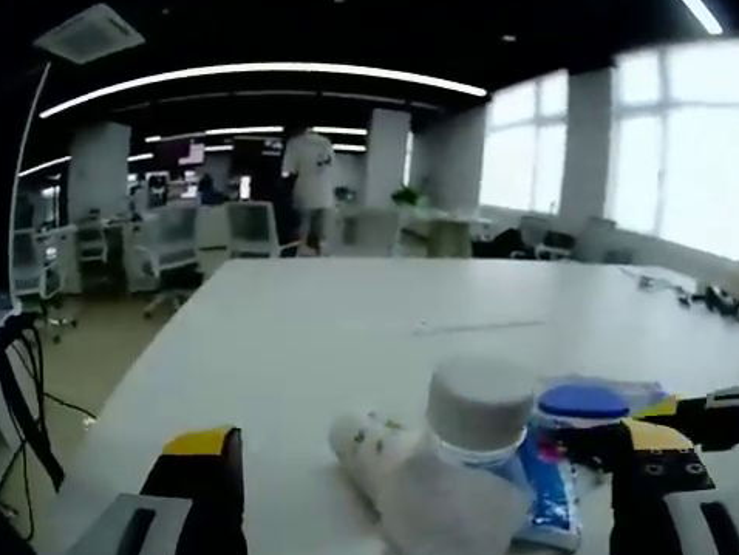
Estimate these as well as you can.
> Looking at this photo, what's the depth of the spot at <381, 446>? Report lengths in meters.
Roughly 0.210 meters from the viewpoint.
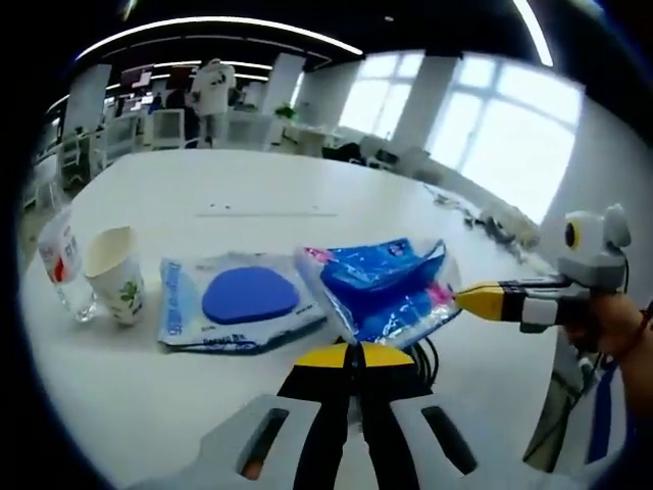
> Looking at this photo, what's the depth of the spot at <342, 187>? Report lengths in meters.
Roughly 0.680 meters from the viewpoint.
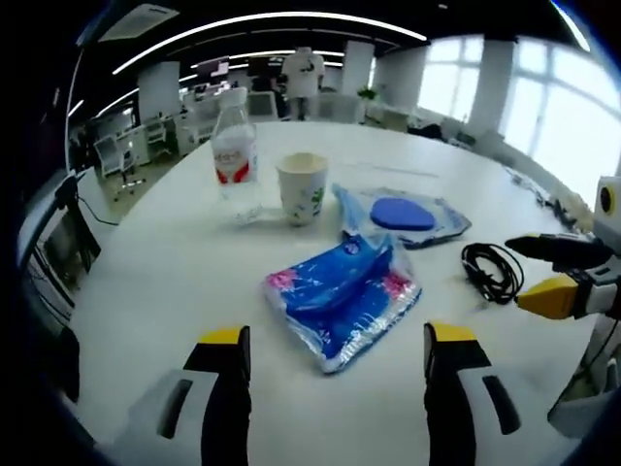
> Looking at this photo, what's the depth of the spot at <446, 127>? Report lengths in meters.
Roughly 2.235 meters from the viewpoint.
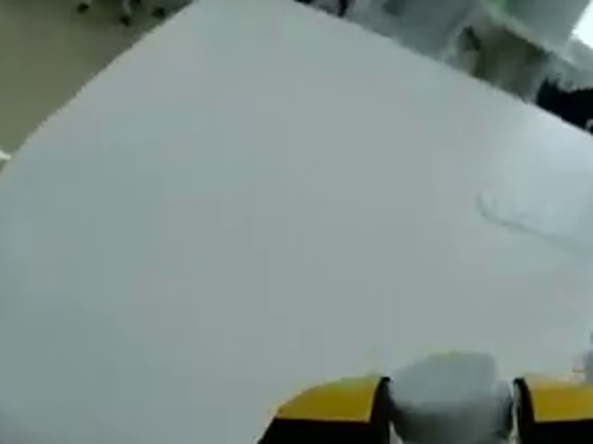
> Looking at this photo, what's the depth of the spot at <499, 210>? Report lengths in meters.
Roughly 0.475 meters from the viewpoint.
